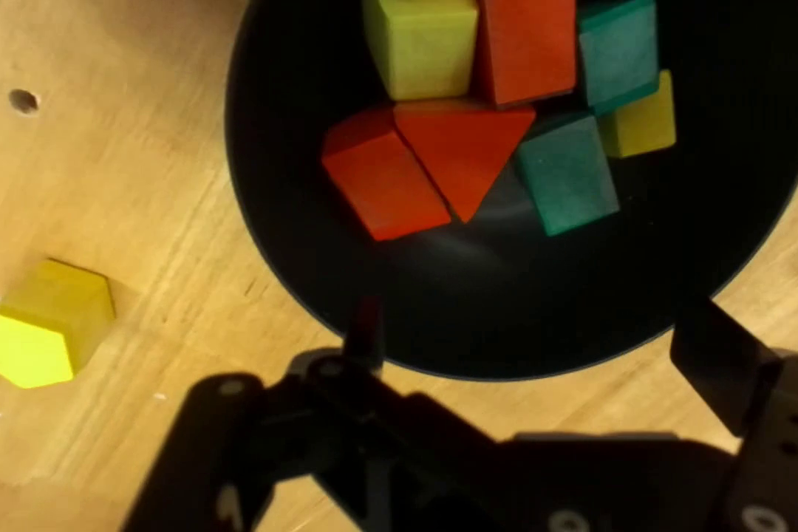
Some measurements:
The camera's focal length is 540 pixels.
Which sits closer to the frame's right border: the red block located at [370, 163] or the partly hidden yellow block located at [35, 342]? The red block
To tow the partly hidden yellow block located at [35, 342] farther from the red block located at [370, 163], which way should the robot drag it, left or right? Left
